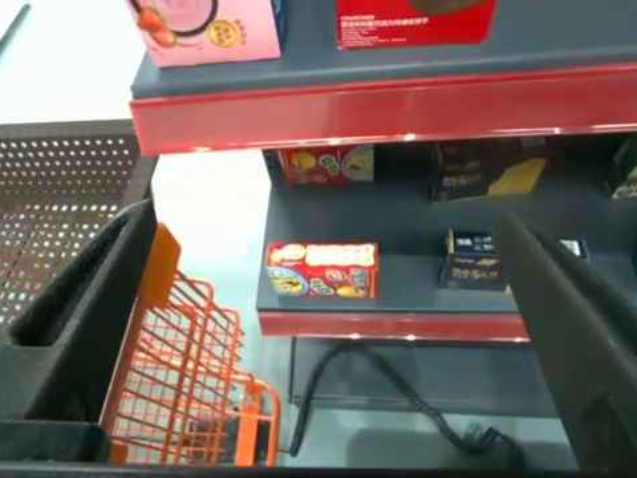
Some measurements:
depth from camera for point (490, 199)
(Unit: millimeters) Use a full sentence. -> The z-distance from the camera to point (490, 199) is 742 mm.
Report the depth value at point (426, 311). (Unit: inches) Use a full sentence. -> The camera sees point (426, 311) at a depth of 26 in.
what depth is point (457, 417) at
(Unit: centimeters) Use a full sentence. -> The depth of point (457, 417) is 105 cm.
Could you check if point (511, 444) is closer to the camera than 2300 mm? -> Yes.
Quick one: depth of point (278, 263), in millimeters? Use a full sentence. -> The estimated depth of point (278, 263) from the camera is 664 mm.
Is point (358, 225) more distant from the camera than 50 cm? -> Yes.
